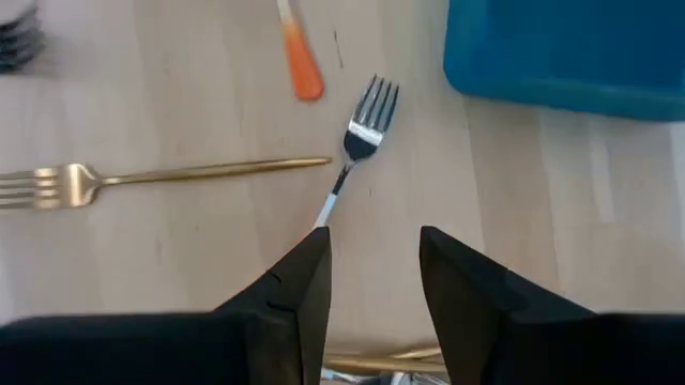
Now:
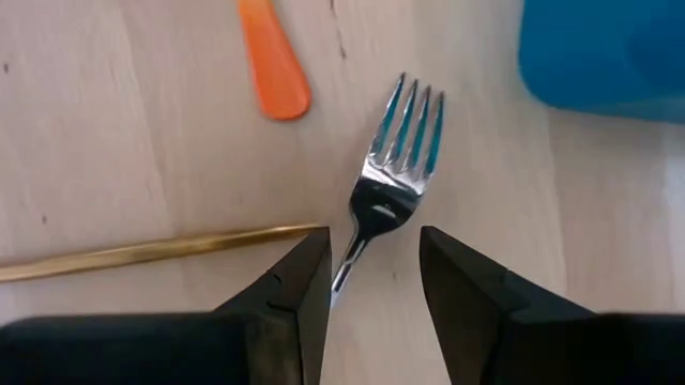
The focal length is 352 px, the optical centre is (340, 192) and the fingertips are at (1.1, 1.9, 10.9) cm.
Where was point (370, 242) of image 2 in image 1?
[353, 170]
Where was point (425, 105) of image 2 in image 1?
[387, 92]
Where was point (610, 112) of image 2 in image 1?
[499, 99]
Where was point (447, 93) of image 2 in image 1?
[401, 87]
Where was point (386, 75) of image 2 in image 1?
[366, 77]
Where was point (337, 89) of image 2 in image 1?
[337, 84]
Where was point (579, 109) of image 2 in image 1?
[480, 96]
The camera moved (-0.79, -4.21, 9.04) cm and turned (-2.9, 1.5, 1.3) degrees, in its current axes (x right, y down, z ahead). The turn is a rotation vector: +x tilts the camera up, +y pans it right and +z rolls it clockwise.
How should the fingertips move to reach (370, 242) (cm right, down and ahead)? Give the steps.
Same point in image 1: (353, 170)
Lens distortion: small
Corrected for the turn = (353, 170) rotated by (2.9, -1.5, -1.3) degrees = (343, 152)
Disparity in y = 152 − 242 = -90 px
Pixels from centre = 152 − 192 = -40 px
Depth = (focal length × move down − pixels from centre × move ahead) / disparity = (352 × (-4.21) − (-40) × 9.04) / (-90) = (-1481.92 − (-361.6)) / (-90) = -1120.32 / (-90) = 12.4 cm
Right of the camera = (x − centre x) × depth / focal length = (370 − 340) × 12.4 / 352 = 1.1 cm
Down from the camera = (y − centre y) × depth / focal length = (242 − 192) × 12.4 / 352 = 1.8 cm
From the fingertips = (right, down, depth) − fingertips = (1.1, 1.8, 12.4) − (1.1, 1.9, 10.9) = (0.0, -0.1, 1.5) cm
Is that point where the fingertips would close? maybe
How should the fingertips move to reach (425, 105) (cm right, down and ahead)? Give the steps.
Same point in image 1: (387, 92)
Lens distortion: small
Corrected for the turn = (387, 92) rotated by (2.9, -1.5, -1.3) degrees = (376, 72)
Disparity in x = 376 − 425 = -49 px
Pixels from centre = 376 − 340 = 36 px
Depth = (focal length × move right − pixels from centre × move ahead) / disparity = (352 × (-0.79) − 36 × 9.04) / (-49) = (-278.08 − 325.44) / (-49) = -603.52 / (-49) = 12.3 cm
Right of the camera = (x − centre x) × depth / focal length = (425 − 340) × 12.3 / 352 = 3.0 cm
Down from the camera = (y − centre y) × depth / focal length = (105 − 192) × 12.3 / 352 = -3.0 cm
From the fingertips = (right, down, depth) − fingertips = (3.0, -3.0, 12.3) − (1.1, 1.9, 10.9) = (1.9, -4.9, 1.4) cm
Is that point where the fingertips would close? no
